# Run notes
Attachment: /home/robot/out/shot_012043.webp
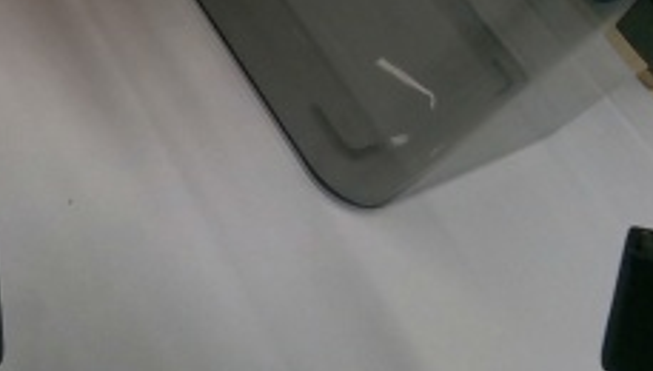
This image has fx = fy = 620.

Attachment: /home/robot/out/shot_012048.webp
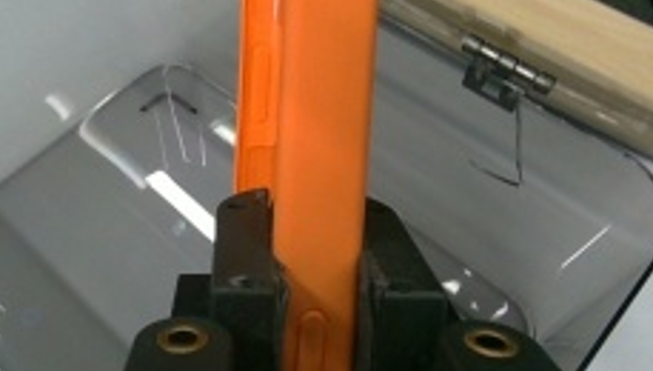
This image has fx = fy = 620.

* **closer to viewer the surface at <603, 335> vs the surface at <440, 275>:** The surface at <603, 335>.
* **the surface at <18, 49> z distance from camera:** 0.244 m.
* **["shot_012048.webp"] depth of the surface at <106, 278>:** 0.255 m.
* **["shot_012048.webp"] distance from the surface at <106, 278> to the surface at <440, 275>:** 0.141 m.
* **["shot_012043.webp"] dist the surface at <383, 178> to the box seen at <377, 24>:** 0.045 m.
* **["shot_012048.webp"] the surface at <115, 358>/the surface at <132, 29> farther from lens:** The surface at <132, 29>.
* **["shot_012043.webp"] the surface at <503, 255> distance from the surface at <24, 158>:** 0.160 m.
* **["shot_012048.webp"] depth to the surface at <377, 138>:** 0.306 m.
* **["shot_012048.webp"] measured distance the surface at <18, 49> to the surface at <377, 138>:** 0.168 m.
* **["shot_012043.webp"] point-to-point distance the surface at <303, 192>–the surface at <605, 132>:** 0.198 m.
